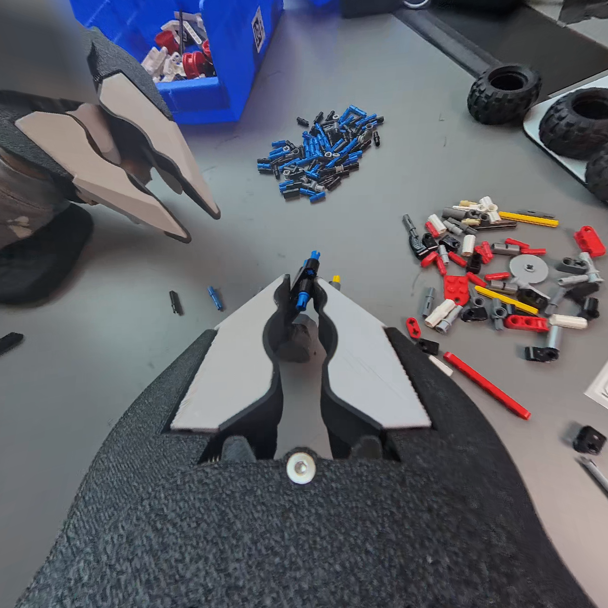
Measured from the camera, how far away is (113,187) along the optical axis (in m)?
0.147

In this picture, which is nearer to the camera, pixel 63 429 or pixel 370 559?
pixel 370 559

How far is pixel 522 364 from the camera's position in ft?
0.549

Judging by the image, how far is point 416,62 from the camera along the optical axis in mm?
299

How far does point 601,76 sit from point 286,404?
16.45 inches

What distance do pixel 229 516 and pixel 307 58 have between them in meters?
0.470

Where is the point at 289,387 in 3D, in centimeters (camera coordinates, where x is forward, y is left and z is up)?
(18.9, 1.1, -6.2)

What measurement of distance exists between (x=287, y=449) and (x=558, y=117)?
326 millimetres

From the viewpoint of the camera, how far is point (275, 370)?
0.259 feet

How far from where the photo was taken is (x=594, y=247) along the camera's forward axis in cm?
17.9

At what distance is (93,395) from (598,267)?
15.75 inches

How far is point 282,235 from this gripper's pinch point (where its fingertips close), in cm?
10.5

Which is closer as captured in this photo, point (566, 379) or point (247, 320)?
point (247, 320)

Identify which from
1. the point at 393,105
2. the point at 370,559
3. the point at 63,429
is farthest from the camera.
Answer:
the point at 393,105

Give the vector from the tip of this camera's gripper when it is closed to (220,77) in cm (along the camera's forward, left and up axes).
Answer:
(10.7, 8.5, 21.6)

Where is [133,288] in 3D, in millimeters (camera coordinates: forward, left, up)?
(250, 167, 15)

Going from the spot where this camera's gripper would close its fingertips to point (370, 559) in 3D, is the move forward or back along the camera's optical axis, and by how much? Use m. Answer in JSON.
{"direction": "back", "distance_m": 0.112}

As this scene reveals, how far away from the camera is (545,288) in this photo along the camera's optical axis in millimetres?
182

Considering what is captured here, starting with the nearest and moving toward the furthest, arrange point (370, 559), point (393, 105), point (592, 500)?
1. point (370, 559)
2. point (592, 500)
3. point (393, 105)

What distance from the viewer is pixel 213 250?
0.250 m

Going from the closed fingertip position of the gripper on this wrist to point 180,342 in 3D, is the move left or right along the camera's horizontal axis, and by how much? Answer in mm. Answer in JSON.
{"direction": "left", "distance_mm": 106}

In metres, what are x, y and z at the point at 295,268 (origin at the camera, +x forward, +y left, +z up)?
(0.226, 0.008, 0.032)

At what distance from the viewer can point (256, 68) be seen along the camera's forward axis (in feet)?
1.114

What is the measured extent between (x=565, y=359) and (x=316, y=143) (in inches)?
10.99

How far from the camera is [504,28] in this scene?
0.292 metres

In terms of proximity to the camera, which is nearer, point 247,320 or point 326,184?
point 247,320

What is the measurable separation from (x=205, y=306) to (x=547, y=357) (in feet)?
0.824
